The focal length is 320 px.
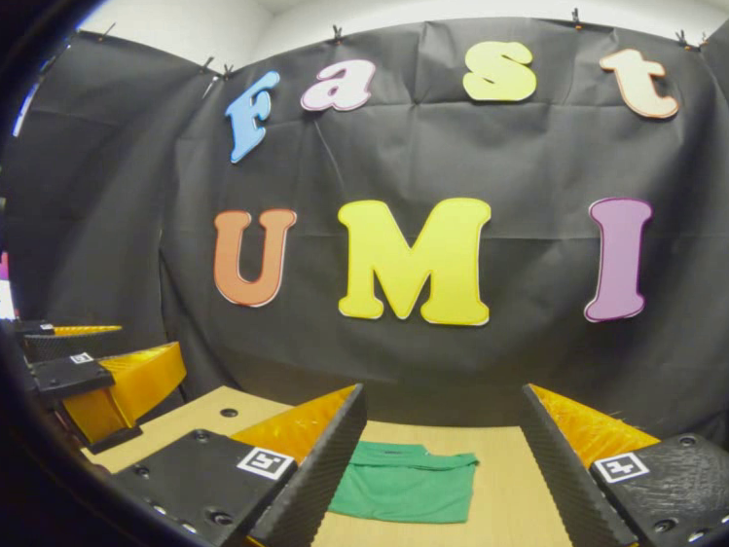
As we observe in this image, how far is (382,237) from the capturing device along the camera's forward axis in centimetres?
72.3

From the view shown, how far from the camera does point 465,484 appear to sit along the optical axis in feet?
1.550

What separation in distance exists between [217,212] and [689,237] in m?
1.349

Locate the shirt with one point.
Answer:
(406, 494)

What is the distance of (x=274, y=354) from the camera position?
32.42 inches

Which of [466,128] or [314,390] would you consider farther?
[314,390]

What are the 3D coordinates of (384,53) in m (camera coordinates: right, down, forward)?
(0.006, -0.796, 0.761)

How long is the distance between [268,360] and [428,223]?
61.4cm

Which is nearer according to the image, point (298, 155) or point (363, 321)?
point (363, 321)

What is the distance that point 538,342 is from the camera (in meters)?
0.589

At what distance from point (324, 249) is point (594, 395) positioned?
0.814m

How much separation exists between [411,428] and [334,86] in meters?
1.156

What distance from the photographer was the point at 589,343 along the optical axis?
550 millimetres

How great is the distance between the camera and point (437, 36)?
696 mm

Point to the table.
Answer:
(492,538)

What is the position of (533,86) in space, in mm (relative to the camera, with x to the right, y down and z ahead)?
(419, -580, 595)

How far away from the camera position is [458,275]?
652 mm

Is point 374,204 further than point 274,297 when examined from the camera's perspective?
No

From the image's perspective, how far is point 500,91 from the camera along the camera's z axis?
0.634 metres
